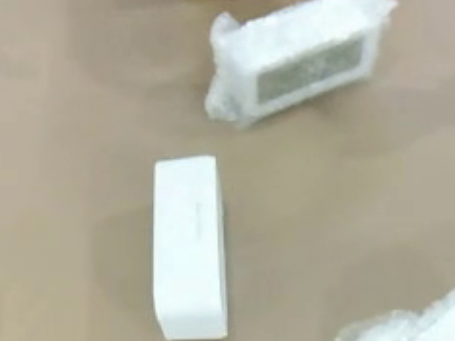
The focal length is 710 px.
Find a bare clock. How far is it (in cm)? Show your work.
Location: (189, 246)
Opposite edges: (184, 159), (192, 340)
Apparent span = sqrt((192 - 184)^2 + (340 - 159)^2) = 181 px
True span: about 13.8 cm
Distance = focal length * true span / apparent span = 710 * 13.8 / 181 = 54.1 cm
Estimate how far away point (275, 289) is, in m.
0.566
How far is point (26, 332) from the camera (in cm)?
55.4
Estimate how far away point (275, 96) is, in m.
0.637
